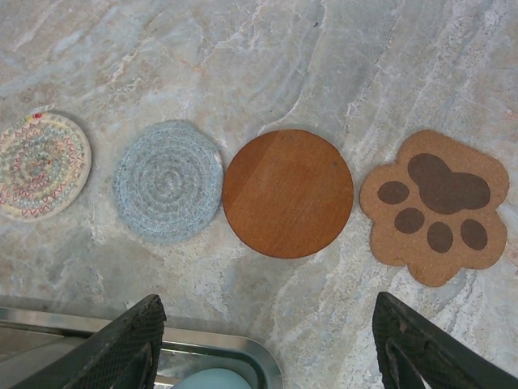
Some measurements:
Q: Pulling the paw-shaped coaster at (430, 203) toward the side edge of the photo it's farthest from: right or left?
A: Left
Q: Would the right arm have the shorter reach to the paw-shaped coaster at (430, 203), if arms stood at the photo's left and right edges?
A: Yes
